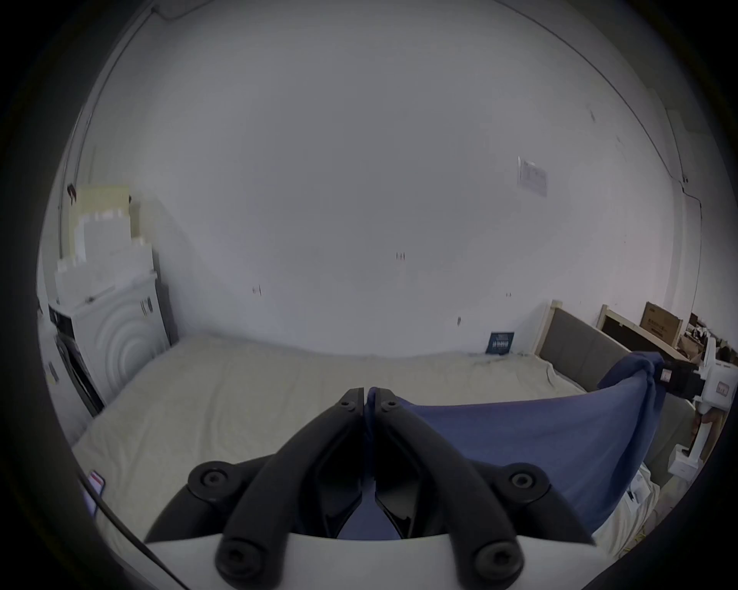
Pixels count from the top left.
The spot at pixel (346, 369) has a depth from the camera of eighty-nine centimetres.
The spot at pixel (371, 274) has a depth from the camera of ninety-three centimetres.
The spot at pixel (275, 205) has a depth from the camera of eighty-two centimetres.
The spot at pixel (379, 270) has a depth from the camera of ninety-three centimetres.
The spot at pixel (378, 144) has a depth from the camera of seventy-six centimetres.
